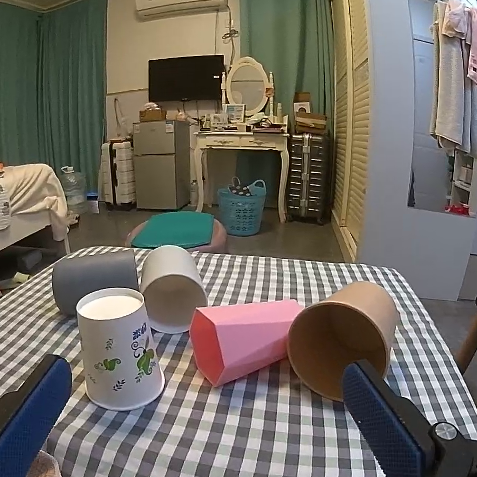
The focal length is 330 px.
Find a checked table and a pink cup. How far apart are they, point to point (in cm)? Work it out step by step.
Checked table: pixel (262, 438), depth ~ 21.0 cm
Pink cup: pixel (241, 338), depth ~ 25.5 cm
Difference across the image ~ 6.9 cm
Depth difference = 25.5 - 21.0 = 4.5 cm
Distance = sqrt(difference across the image**2 + depth difference**2) = sqrt(6.9**2 + 4.5**2) = 8.2 cm
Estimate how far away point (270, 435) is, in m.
0.21
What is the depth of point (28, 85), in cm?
297.8
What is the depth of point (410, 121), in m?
1.10
